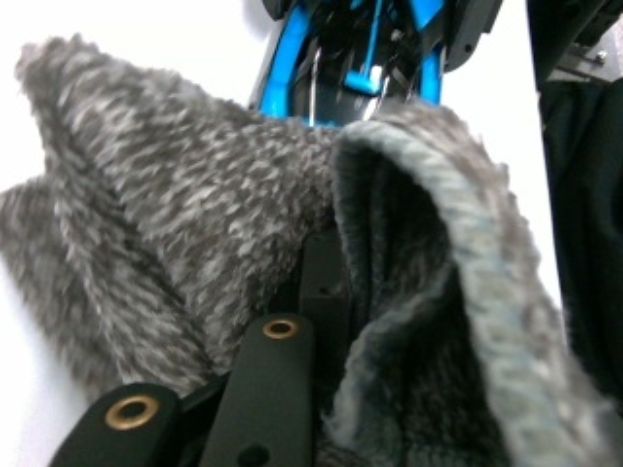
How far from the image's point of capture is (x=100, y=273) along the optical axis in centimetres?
9.5

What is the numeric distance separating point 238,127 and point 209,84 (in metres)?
0.08

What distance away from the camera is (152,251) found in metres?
0.10

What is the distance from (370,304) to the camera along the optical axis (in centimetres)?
8.4

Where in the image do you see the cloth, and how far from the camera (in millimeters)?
(213, 213), 92 millimeters

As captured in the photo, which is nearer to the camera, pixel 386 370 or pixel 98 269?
pixel 386 370

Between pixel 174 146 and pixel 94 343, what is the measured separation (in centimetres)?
4.9

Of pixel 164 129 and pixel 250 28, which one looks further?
pixel 250 28

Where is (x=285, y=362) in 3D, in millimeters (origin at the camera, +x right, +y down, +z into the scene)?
(-4, 21, 67)

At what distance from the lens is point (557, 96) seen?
332mm

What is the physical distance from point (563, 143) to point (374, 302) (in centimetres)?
28.1

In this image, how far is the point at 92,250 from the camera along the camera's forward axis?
0.312 ft

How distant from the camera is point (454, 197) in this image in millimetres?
61

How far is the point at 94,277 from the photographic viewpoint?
9.6 centimetres

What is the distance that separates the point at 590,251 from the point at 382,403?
0.735ft

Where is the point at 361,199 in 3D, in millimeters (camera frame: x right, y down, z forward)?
(9, -6, 78)

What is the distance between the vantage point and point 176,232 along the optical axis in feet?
0.30

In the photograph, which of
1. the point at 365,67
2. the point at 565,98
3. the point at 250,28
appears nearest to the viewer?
the point at 365,67
